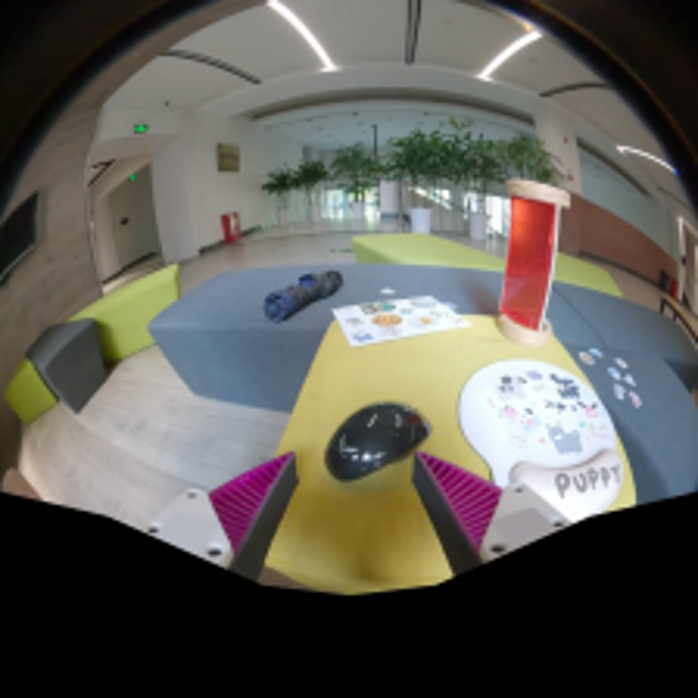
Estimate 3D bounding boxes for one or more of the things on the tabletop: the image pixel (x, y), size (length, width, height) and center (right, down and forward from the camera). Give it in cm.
- black computer mouse: [375, 437], [9.7, 4.9, 3.2], [2.6, 8.3, 23.2] cm

